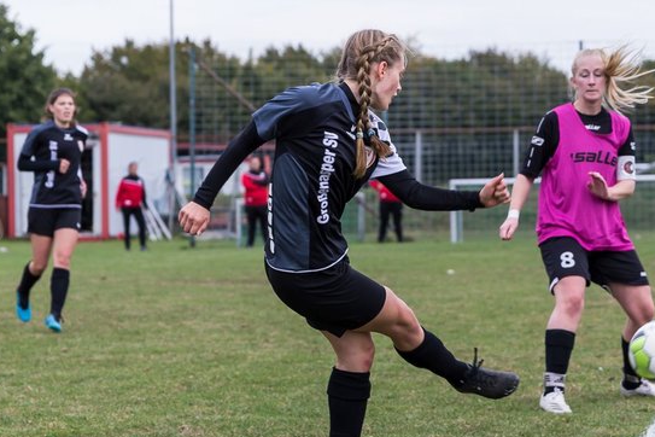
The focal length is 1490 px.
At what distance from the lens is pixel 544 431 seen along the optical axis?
6.72 metres

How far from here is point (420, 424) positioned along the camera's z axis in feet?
22.9

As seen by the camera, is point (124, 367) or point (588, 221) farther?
point (124, 367)

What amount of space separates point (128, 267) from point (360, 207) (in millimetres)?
12245

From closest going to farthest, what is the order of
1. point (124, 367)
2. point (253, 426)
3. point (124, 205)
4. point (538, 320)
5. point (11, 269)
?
point (253, 426) < point (124, 367) < point (538, 320) < point (11, 269) < point (124, 205)

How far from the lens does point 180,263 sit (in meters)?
21.7

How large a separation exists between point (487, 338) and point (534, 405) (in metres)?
3.16

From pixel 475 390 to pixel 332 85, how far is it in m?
1.42

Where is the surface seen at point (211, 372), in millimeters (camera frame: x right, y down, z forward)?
(-699, 929, 8946)

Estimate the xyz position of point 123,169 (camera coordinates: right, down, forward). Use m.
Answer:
(-4.74, -1.13, 34.69)

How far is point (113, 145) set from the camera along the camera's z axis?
111 feet

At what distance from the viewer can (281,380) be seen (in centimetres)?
855

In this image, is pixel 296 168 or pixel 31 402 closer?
pixel 296 168

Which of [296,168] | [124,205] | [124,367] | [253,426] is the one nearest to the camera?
[296,168]

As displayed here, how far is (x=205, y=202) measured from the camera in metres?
5.47

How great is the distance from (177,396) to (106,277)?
34.8 feet

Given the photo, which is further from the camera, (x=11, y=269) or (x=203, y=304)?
(x=11, y=269)

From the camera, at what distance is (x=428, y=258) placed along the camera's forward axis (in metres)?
21.8

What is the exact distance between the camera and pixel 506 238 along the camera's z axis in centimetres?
706

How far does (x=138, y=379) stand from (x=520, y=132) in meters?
24.1

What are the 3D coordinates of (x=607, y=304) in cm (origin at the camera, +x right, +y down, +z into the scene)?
(248, 76, 1313)

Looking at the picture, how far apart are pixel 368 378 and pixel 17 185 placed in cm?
3102

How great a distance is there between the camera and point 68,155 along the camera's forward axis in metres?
12.0
